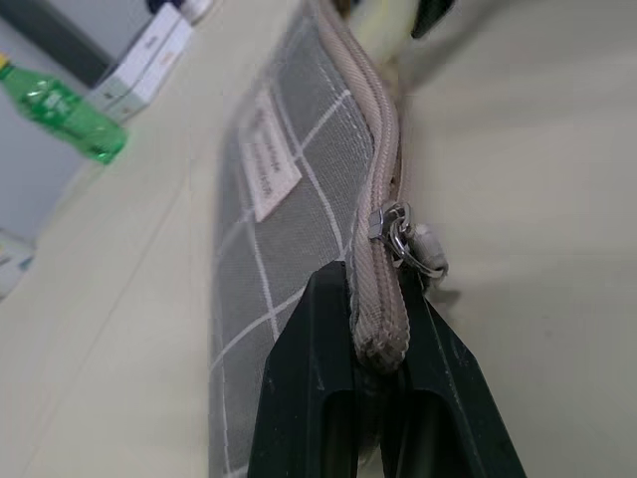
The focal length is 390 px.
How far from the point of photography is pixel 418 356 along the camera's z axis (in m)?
0.061

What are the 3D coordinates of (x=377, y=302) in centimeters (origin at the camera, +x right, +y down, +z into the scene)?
(1.0, 1.0, 6.6)

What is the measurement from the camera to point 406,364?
6.0cm

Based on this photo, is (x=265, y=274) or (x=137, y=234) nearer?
(x=265, y=274)

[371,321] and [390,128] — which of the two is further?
[390,128]

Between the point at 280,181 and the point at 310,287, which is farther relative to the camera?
the point at 280,181

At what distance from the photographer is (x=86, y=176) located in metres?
0.537

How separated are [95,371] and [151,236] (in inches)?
4.11

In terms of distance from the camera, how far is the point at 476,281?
0.395ft

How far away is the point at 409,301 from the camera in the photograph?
7.0cm

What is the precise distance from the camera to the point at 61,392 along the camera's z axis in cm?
25.6

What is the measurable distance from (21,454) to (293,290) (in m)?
0.247

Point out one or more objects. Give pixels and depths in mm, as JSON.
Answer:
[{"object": "zip slider", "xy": [397, 224], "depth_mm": 78}]

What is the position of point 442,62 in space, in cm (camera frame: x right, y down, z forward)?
(6.1, -8.8, 19.1)

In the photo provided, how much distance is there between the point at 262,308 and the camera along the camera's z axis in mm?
128

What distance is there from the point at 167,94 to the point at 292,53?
0.394 meters

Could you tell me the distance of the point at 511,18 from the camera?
7.04 inches

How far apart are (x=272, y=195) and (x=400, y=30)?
0.087 meters
